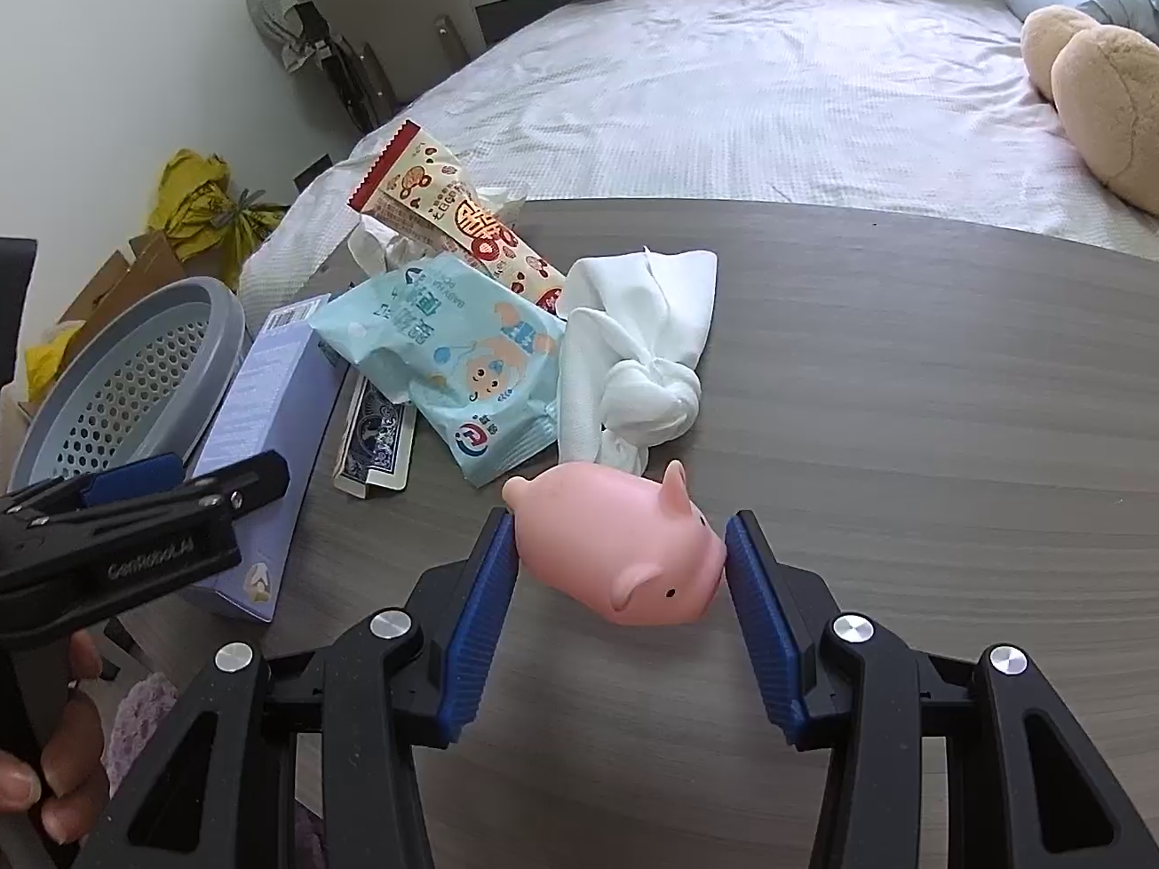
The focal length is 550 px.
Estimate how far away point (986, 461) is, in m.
0.148
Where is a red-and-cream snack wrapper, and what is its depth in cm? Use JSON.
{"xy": [416, 189], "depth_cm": 20.2}
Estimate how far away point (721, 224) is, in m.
0.251
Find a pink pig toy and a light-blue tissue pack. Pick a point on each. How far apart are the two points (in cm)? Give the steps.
Pink pig toy: pixel (623, 542), depth: about 10.5 cm
Light-blue tissue pack: pixel (436, 333), depth: about 18.0 cm
Offset in the image plane: about 8.1 cm
Depth offset = 18.0 - 10.5 = 7.5 cm
Straight-line distance = sqrt(offset in the image plane^2 + depth offset^2) = sqrt(8.1^2 + 7.5^2) = 11.0 cm
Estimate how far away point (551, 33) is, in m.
0.968
